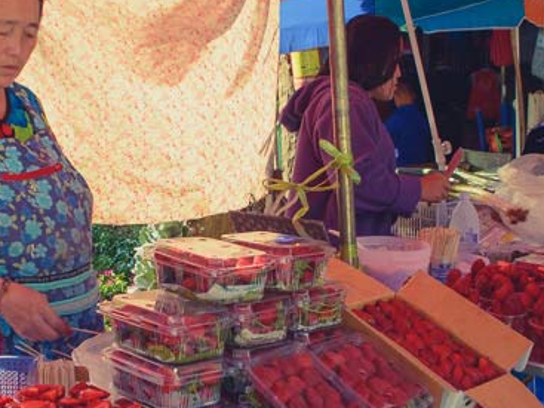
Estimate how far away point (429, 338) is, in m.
2.27
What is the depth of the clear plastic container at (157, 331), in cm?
190.6
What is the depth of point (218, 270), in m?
1.95
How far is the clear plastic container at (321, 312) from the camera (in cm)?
210.4
